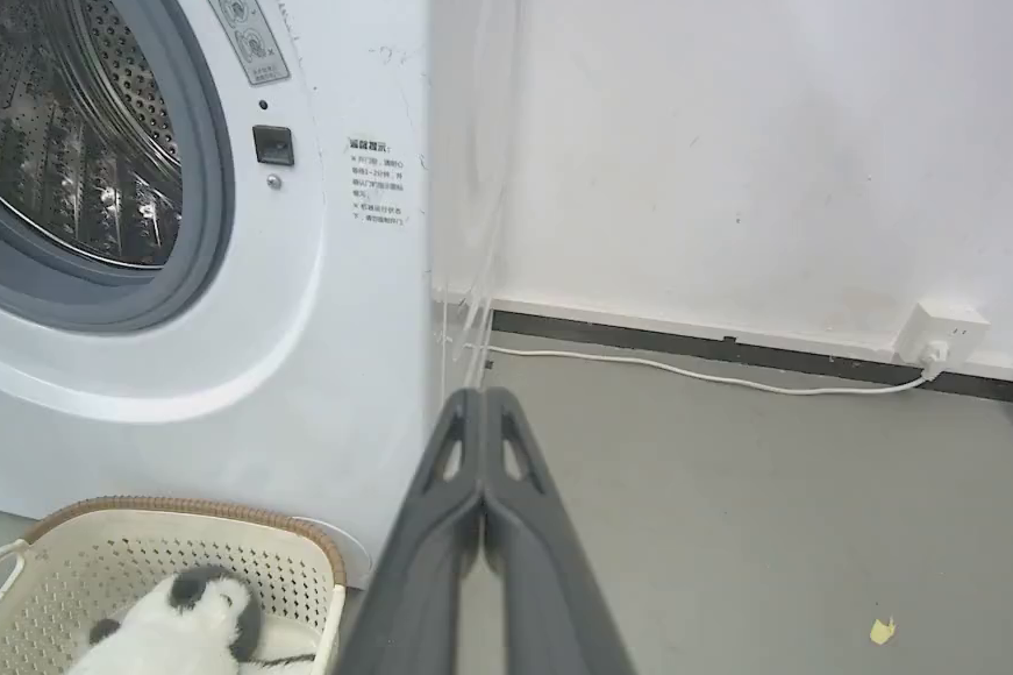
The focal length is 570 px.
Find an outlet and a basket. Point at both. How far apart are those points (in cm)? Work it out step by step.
Outlet: at (943, 322), depth ≈ 81.9 cm
Basket: at (116, 541), depth ≈ 54.0 cm
Gap in the image plane ≈ 107.0 cm
Depth gap = 81.9 - 54.0 = 27.9 cm
Distance = √(gap in the image plane² + depth gap²) = √(107.0² + 27.9²) = 110.6 cm
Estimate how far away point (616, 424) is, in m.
0.842
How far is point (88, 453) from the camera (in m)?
0.528
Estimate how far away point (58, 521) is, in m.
0.503
